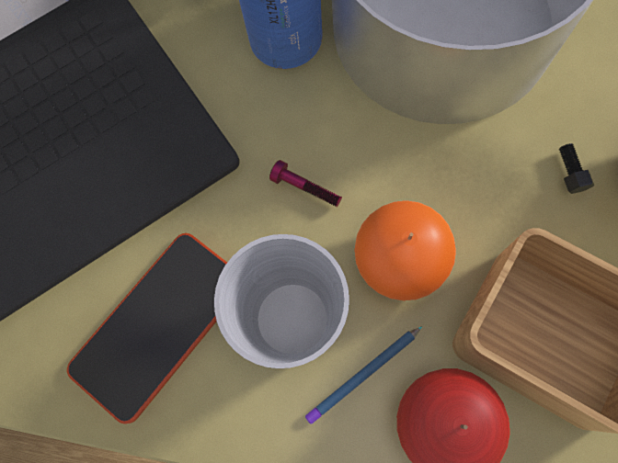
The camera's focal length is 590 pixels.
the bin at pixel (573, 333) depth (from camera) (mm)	446
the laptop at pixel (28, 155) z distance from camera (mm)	500
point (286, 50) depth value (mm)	491
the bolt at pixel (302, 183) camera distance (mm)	478
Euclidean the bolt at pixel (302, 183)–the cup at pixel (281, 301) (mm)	96
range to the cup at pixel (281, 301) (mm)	463
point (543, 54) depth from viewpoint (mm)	426
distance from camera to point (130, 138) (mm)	500
